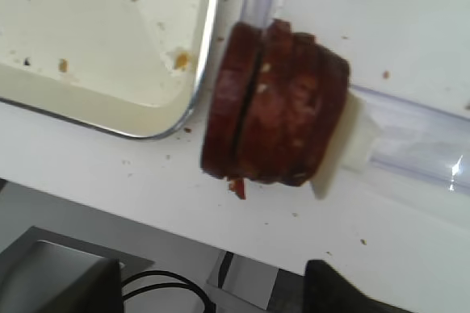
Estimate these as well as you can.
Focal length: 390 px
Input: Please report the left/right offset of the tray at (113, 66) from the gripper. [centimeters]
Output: Left by 4.9 cm
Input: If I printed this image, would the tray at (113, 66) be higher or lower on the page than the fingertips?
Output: Higher
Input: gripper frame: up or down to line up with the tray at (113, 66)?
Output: Up
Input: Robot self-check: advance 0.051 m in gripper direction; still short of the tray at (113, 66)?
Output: Yes
